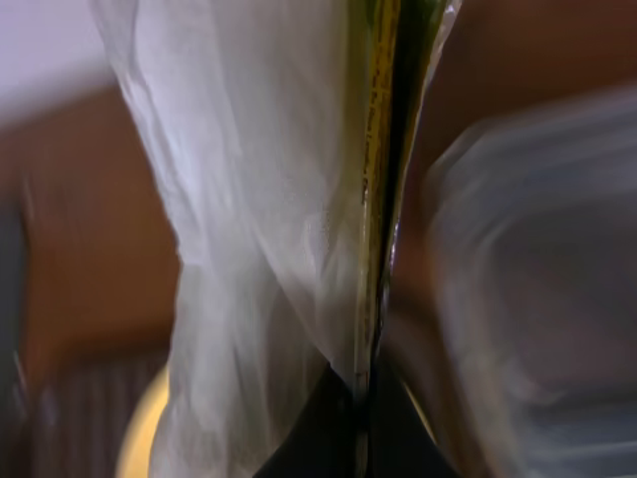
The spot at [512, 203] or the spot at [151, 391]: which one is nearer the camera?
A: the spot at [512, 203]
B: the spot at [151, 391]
A
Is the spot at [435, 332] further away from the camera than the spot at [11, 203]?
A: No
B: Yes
A
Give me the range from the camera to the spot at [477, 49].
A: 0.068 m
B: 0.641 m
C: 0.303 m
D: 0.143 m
C
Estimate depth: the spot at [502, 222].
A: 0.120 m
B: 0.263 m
B
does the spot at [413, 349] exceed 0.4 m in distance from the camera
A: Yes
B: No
B
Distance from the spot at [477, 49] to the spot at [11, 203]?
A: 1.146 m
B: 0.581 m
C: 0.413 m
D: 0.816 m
C
